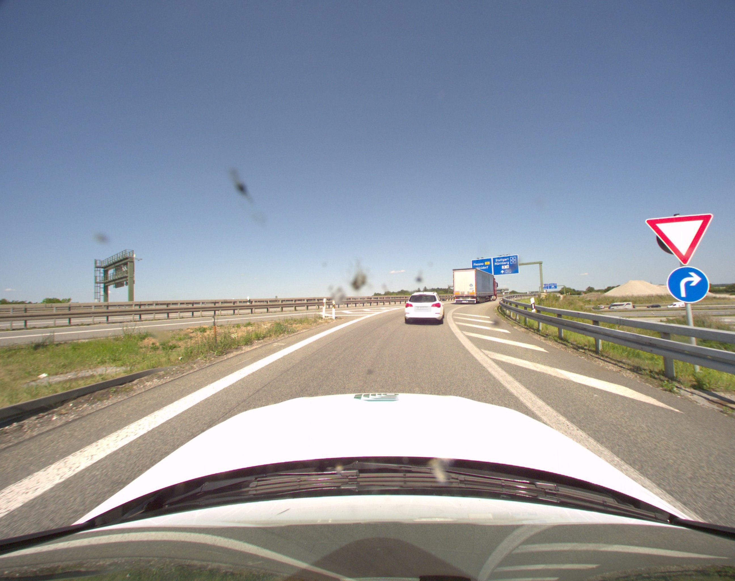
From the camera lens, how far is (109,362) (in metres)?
6.46

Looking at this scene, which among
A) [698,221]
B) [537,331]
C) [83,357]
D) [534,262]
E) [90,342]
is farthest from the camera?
[534,262]

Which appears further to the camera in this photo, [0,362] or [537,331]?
[537,331]

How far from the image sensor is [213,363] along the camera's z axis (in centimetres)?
572

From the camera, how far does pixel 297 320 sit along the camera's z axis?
13.4 m

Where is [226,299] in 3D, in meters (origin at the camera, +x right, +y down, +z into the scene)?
(-10.19, 0.70, 19.23)

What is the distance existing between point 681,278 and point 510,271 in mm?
58994

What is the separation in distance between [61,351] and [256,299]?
47.2 ft

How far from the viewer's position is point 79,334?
953 centimetres

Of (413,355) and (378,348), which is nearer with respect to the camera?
(413,355)

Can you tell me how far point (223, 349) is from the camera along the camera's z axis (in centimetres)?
672

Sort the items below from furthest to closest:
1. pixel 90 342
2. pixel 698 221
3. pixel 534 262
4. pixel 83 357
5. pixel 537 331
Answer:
pixel 534 262
pixel 537 331
pixel 90 342
pixel 83 357
pixel 698 221

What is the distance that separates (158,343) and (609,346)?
1294 cm

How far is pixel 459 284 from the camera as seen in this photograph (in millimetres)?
31114

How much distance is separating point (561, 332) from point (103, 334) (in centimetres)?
1554

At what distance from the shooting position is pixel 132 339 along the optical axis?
8490mm

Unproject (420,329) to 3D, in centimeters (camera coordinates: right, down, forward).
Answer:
(188, 158, 1092)

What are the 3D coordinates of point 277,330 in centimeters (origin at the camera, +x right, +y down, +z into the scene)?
(-345, 150, 999)

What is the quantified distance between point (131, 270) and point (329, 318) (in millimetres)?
46056

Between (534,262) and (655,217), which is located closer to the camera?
(655,217)

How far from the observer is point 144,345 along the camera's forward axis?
7.94 metres

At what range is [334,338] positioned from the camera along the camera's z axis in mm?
8807

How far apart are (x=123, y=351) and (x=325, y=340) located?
5.26 metres
